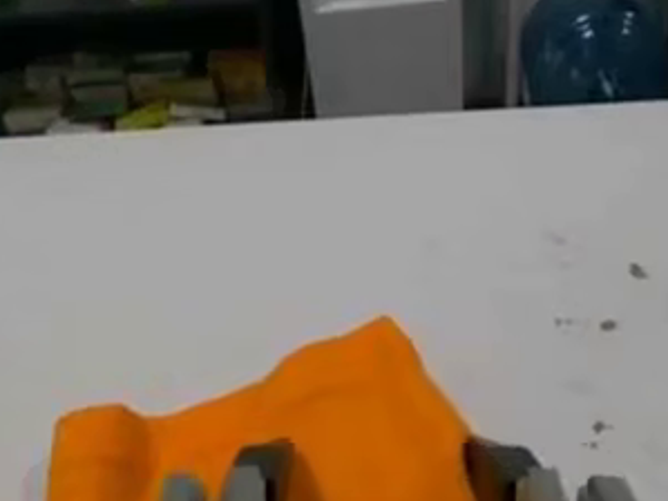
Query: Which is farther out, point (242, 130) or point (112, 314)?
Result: point (242, 130)
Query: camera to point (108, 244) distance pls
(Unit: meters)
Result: about 0.340m
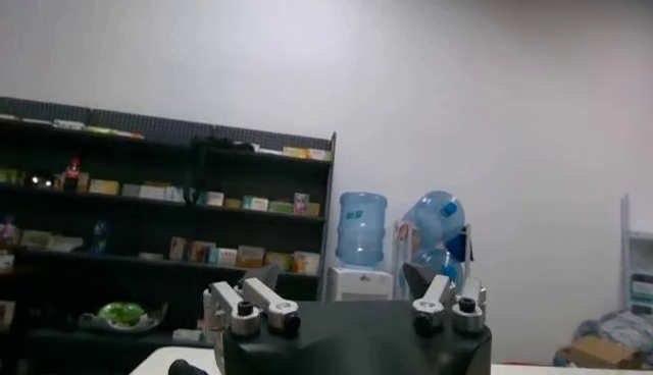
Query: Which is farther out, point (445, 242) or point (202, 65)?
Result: point (202, 65)
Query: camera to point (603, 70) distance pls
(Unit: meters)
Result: about 2.532m
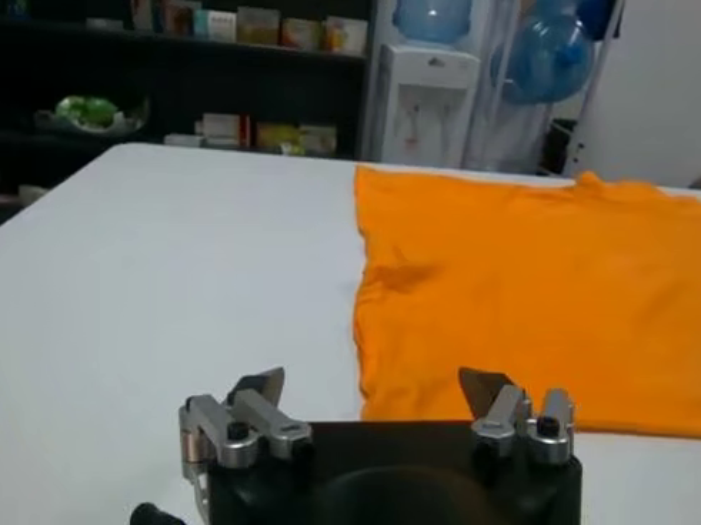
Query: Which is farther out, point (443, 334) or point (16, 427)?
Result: point (443, 334)
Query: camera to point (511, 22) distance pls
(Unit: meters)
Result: about 1.553m
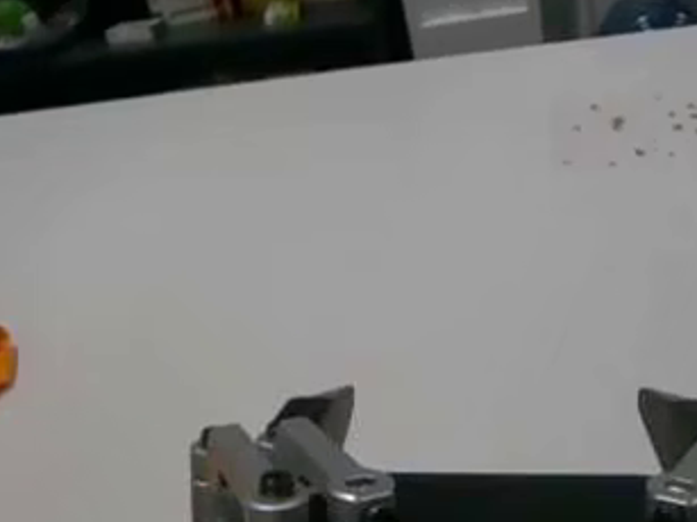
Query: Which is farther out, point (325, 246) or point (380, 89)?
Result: point (380, 89)
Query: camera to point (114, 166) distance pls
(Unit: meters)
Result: about 0.638m
